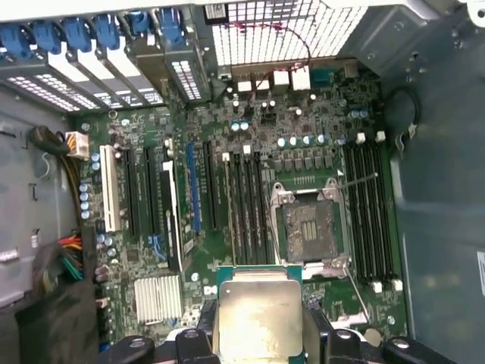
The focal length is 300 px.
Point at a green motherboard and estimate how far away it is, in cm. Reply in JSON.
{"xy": [226, 128], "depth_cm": 31.0}
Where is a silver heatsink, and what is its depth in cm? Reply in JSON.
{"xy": [157, 296], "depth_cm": 29.5}
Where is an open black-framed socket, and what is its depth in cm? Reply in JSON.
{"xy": [309, 232], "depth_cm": 30.4}
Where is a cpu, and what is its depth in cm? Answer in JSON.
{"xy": [258, 312], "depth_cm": 15.1}
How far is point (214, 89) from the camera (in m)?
0.301
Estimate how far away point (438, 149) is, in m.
0.238
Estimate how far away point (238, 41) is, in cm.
23.2
